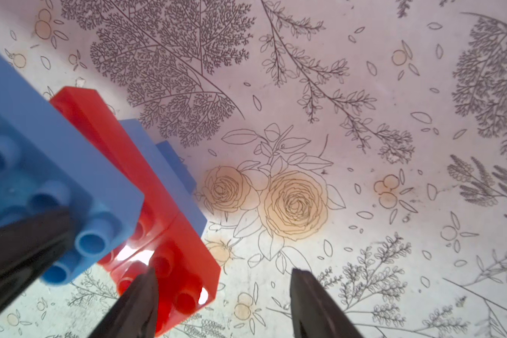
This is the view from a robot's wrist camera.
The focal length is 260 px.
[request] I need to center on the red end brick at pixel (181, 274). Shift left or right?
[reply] Left.
